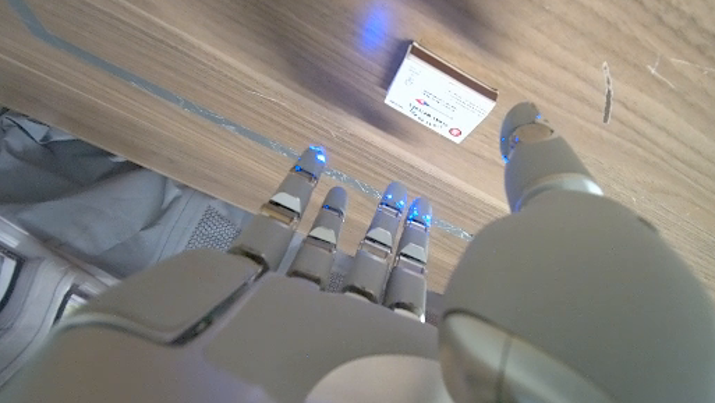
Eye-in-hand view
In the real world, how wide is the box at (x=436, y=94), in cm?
3.5 cm
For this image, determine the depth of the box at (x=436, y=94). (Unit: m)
0.169 m
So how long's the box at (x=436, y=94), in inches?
2.1 in
